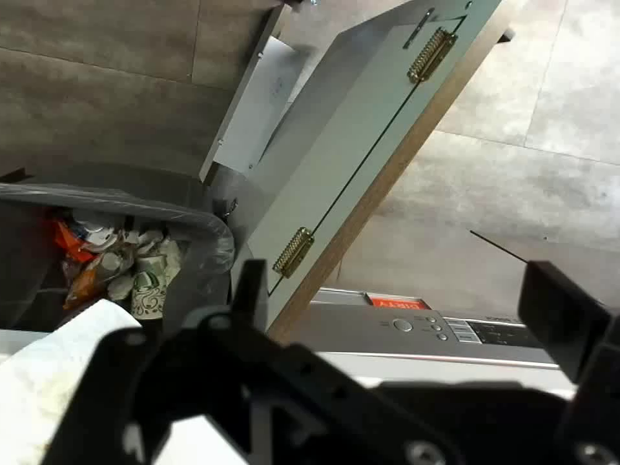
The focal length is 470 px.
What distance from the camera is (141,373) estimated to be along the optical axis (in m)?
0.097

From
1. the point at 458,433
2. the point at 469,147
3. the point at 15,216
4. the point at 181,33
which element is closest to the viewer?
the point at 458,433

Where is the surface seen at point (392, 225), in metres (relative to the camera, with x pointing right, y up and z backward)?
(0.220, 0.018, -1.266)

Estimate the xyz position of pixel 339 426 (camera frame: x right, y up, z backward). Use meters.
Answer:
(0.005, -0.031, -0.076)

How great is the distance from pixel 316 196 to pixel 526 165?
1.052 metres

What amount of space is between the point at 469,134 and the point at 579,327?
1278mm

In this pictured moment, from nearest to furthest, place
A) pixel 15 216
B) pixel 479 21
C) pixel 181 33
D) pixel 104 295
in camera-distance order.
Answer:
1. pixel 479 21
2. pixel 15 216
3. pixel 104 295
4. pixel 181 33

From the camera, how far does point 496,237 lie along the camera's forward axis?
1.367 meters

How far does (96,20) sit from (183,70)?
21.2cm

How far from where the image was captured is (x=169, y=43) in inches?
43.37

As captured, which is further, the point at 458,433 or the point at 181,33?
the point at 181,33

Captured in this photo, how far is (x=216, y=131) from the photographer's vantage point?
3.859ft

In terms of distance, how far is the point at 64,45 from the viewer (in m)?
1.066

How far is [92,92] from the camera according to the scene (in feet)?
3.617

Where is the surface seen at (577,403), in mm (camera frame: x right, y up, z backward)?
(45, -29, -81)

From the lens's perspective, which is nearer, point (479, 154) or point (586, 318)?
point (586, 318)

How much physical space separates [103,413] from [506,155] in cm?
141.8

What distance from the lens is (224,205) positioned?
3.373ft

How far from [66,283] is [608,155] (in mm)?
1462

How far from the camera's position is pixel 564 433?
0.073 m

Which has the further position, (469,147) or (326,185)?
(469,147)

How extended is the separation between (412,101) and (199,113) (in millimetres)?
812

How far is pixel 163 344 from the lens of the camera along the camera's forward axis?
115mm
